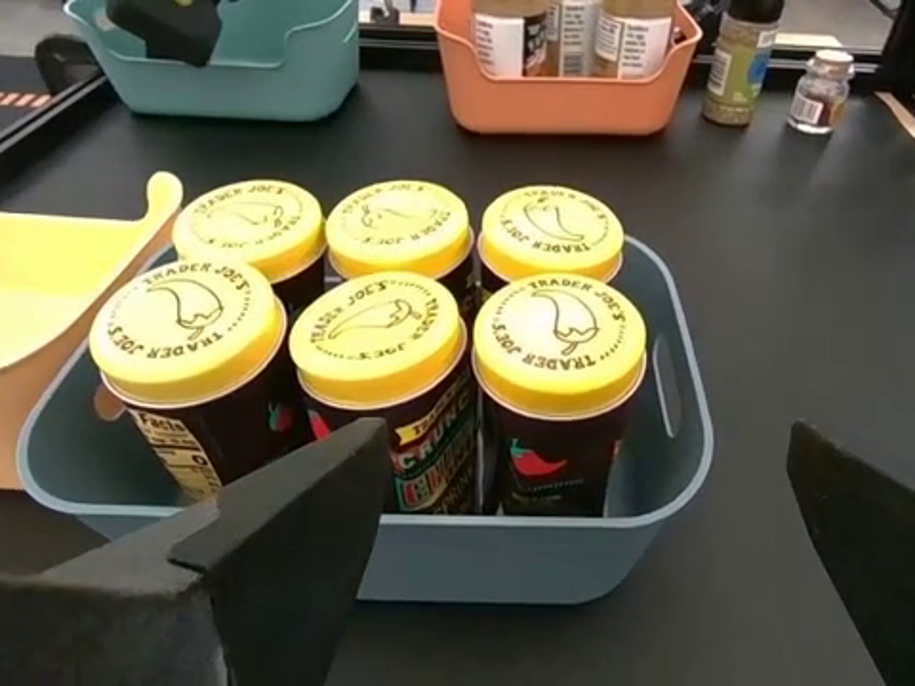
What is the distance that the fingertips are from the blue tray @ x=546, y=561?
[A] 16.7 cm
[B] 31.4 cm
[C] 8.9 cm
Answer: C
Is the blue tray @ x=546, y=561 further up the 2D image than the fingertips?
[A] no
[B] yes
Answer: A
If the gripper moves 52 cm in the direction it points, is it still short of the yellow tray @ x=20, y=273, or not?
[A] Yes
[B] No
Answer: B
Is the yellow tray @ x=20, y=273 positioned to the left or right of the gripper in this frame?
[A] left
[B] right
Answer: A
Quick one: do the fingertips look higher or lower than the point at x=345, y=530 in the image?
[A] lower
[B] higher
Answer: B
